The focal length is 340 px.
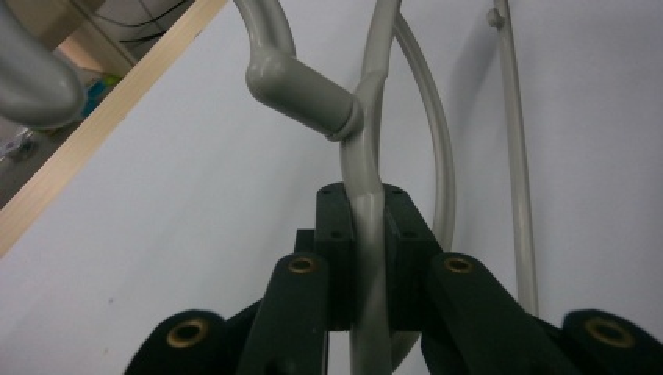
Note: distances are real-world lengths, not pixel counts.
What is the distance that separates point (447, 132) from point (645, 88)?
12.3cm

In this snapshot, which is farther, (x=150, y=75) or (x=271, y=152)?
(x=150, y=75)

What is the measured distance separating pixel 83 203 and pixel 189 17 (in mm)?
277

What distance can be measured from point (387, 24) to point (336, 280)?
8.8 centimetres

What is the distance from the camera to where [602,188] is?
191mm

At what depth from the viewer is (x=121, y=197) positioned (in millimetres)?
293

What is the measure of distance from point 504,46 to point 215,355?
0.948ft

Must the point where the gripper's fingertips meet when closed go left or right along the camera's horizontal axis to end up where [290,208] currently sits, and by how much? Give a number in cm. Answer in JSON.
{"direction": "left", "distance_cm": 3.9}

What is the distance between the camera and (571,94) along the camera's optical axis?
223 mm

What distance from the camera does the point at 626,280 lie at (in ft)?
0.549

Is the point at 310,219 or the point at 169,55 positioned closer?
the point at 310,219

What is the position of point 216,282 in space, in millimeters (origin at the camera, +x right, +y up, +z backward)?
(-78, -64, -229)

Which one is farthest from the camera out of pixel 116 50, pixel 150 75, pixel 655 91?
pixel 116 50

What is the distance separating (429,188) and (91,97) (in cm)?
190.6

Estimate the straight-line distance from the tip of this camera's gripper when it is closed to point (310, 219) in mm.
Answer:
121

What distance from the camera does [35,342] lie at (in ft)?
0.805

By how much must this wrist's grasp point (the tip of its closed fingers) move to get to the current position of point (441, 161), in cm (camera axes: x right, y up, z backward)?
(6.1, 2.4, -10.3)

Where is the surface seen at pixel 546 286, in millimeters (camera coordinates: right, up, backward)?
(112, -52, -175)

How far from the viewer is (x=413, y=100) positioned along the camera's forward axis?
257 mm

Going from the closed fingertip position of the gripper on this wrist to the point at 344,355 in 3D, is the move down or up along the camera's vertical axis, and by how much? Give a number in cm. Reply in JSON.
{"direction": "down", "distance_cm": 8.5}

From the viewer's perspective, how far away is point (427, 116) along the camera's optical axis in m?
0.232

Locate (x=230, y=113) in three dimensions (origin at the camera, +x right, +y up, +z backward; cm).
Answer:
(-9.1, 6.7, -30.7)

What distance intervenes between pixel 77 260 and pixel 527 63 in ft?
1.250

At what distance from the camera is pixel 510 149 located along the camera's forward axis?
21.7cm

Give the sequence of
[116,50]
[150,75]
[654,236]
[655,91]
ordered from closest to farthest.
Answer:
[654,236] < [655,91] < [150,75] < [116,50]

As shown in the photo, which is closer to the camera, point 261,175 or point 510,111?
point 510,111

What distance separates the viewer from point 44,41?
1.217 m
